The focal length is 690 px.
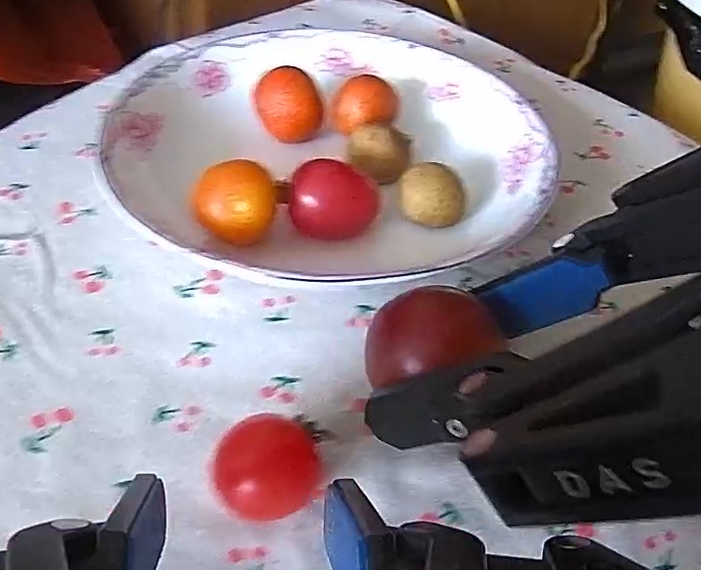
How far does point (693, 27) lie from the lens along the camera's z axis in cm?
53.6

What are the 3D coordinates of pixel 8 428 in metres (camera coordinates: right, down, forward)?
(-0.102, 0.043, 0.185)

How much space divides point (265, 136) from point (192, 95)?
1.56 inches

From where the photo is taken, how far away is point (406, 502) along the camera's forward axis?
0.184 m

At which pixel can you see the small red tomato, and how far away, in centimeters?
[266, 465], 16.6 centimeters

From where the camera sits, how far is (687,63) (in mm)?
562

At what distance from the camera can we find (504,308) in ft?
0.636

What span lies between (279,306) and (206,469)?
6.9cm

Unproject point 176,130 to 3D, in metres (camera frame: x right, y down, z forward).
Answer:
(-0.073, -0.067, 0.283)

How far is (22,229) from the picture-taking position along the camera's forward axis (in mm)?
249

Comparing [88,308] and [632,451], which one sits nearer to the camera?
[632,451]

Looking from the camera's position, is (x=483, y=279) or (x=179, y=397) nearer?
(x=179, y=397)

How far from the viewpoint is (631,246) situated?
0.172 m

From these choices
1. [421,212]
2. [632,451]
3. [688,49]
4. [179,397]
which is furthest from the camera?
[688,49]

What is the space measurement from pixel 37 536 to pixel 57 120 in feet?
0.837

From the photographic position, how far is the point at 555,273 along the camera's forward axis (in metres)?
0.184

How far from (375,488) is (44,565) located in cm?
11.7

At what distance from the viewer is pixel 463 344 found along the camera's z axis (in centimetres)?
17.9
